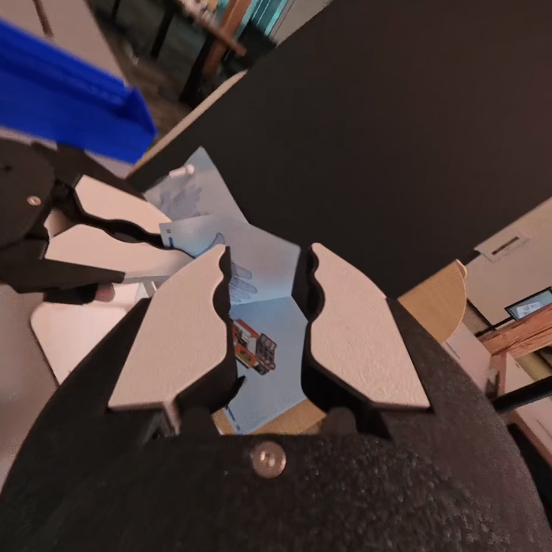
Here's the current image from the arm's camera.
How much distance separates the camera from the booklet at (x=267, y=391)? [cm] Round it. 23 centimeters, roughly.
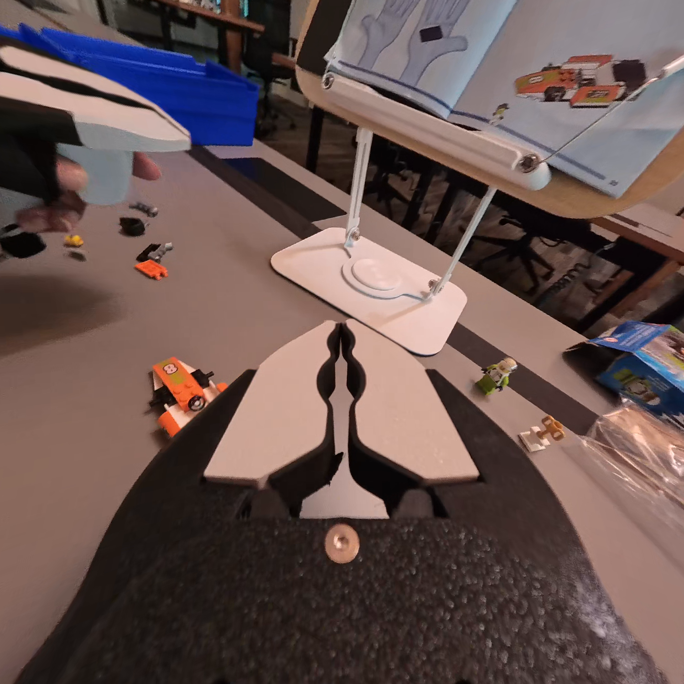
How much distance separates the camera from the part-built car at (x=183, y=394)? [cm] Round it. 19 centimeters, roughly.
